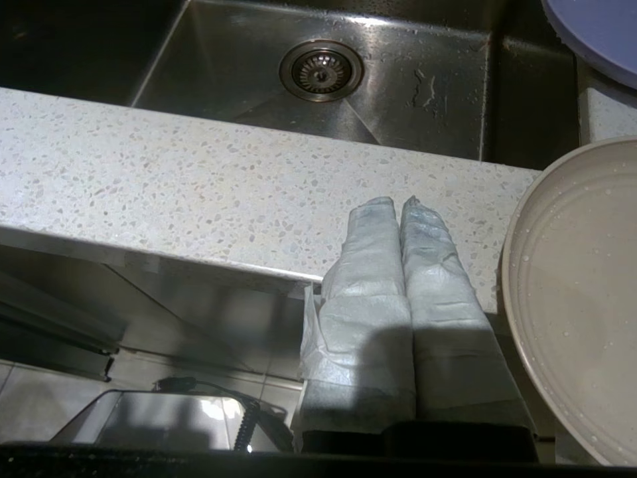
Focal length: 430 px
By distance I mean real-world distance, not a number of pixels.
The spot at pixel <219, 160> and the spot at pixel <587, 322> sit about 24 centimetres from each other.
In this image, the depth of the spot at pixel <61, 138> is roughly 30 centimetres.
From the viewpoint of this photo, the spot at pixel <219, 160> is 29 centimetres away.
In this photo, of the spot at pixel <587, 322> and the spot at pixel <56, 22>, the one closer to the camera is the spot at pixel <587, 322>.
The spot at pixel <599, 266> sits 24 centimetres from the camera.
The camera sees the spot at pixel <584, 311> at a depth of 23 centimetres.
